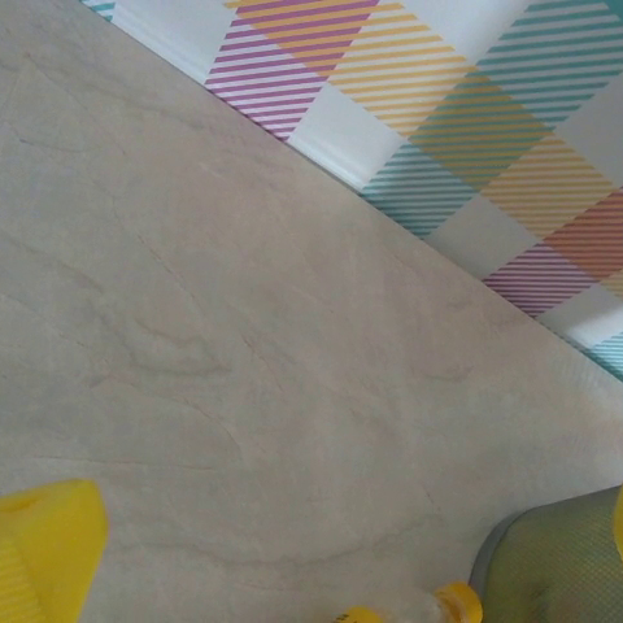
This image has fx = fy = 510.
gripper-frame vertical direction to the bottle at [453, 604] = down
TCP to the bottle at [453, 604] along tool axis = 14.8cm
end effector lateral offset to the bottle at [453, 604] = 6.5cm to the right
